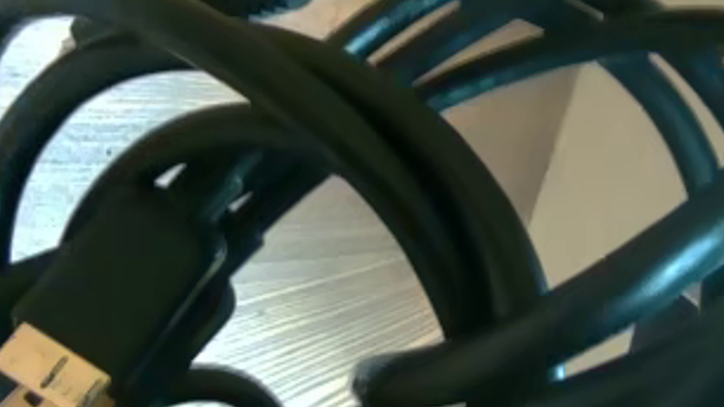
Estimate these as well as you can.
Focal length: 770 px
The camera's distance to the spot at pixel (524,166) comes out to 32.6 in.
Between the spot at pixel (296,382) and the spot at pixel (490,382), the more distant from the lens is the spot at pixel (296,382).
In this image, the spot at pixel (332,372) is behind the spot at pixel (538,370) by roughly 22.2 in.
A straight line from the spot at pixel (538,370) to the spot at pixel (296,382) would be 21.3 in long.
When the spot at pixel (195,259) and the spot at pixel (311,330) are compared by camera distance, the farther is the spot at pixel (311,330).
